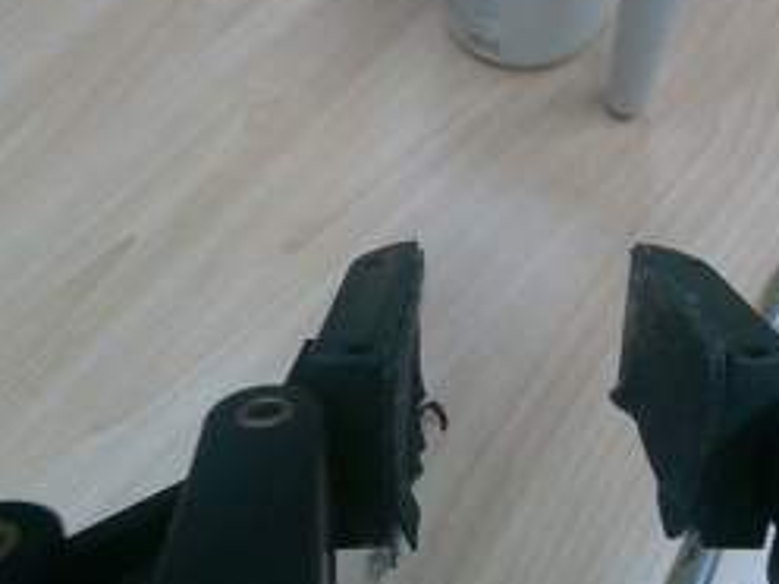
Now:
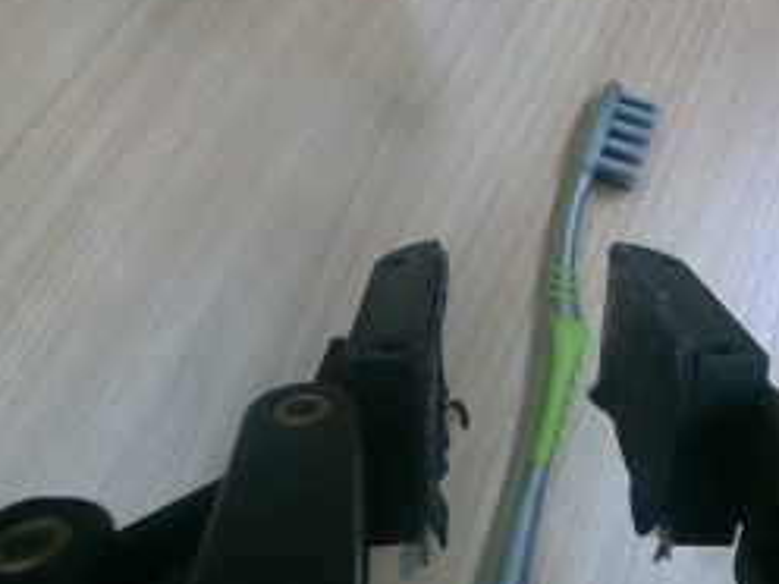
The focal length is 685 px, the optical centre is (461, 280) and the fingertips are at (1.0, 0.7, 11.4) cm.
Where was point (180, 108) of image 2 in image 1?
[465, 206]
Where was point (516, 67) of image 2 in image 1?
[731, 221]
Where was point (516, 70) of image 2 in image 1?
[731, 223]
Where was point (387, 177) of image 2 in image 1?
[617, 286]
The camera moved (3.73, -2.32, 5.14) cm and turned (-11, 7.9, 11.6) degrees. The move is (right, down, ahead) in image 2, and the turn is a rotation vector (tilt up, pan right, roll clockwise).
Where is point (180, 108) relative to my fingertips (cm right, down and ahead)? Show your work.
Same point in image 1: (465, 206)
Lens distortion: small
Without the rotation = (465, 206) rotated by (11, -7.9, -11.6) degrees = (339, 78)
Disparity in x = 339 - 180 = 159 px
Pixels from centre = 339 - 461 = -122 px
Depth = (focal length * move right - pixels from centre * move ahead) / disparity = (685 * 3.73 - (-122) * 5.14) / 159 = (2555.05 - (-627.08)) / 159 = 3182.13 / 159 = 20.0 cm
Right of the camera = (x - centre x) * depth / focal length = (180 - 461) * 20.0 / 685 = -8.2 cm
Down from the camera = (y - centre y) * depth / focal length = (108 - 280) * 20.0 / 685 = -5.0 cm
From the fingertips = (right, down, depth) - fingertips = (-8.2, -5.0, 20.0) - (1.0, 0.7, 11.4) = (-9.2, -5.7, 8.6) cm
Would closing now pinch that exact spot? no
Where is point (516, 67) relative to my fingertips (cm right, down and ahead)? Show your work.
Same point in image 1: (731, 221)
Lens distortion: small
Without the rotation = (731, 221) rotated by (11, -7.9, -11.6) degrees = (606, 46)
Disparity in x = 606 - 516 = 90 px
Pixels from centre = 606 - 461 = 145 px
Depth = (focal length * move right - pixels from centre * move ahead) / disparity = (685 * 3.73 - 145 * 5.14) / 90 = (2555.05 - 745.3) / 90 = 1809.75 / 90 = 20.1 cm
Right of the camera = (x - centre x) * depth / focal length = (516 - 461) * 20.1 / 685 = 1.6 cm
Down from the camera = (y - centre y) * depth / focal length = (67 - 280) * 20.1 / 685 = -6.3 cm
From the fingertips = (right, down, depth) - fingertips = (1.6, -6.3, 20.1) - (1.0, 0.7, 11.4) = (0.6, -7.0, 8.7) cm
Would closing now pinch that exact spot? no
